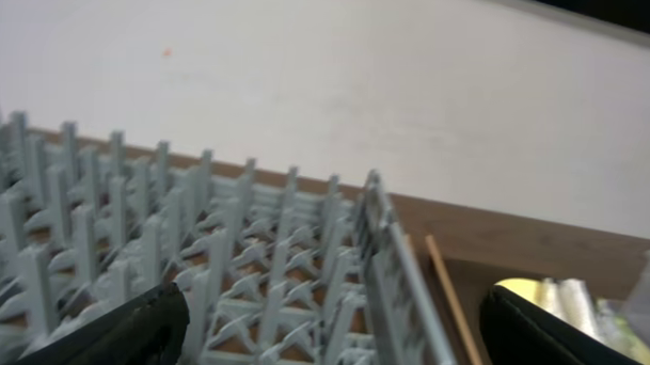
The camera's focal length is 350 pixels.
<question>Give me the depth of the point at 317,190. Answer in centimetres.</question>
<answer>approximately 60.0 cm</answer>
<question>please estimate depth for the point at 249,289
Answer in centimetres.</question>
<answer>approximately 33.5 cm</answer>
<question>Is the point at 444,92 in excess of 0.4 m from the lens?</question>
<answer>yes</answer>
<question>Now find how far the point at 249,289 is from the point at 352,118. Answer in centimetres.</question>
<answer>approximately 36.0 cm</answer>
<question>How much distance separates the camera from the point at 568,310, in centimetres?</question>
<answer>approximately 40.4 cm</answer>
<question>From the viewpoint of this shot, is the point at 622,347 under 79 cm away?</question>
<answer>yes</answer>
